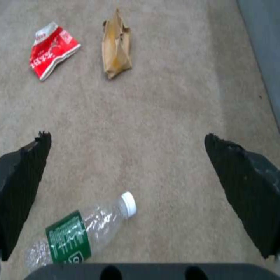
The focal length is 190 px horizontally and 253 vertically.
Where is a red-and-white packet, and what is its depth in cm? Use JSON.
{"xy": [52, 50], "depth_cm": 57.7}
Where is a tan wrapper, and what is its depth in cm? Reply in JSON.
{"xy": [116, 46], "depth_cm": 51.4}
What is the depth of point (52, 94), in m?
0.507
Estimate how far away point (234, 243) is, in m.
0.321
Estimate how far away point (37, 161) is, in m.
0.103
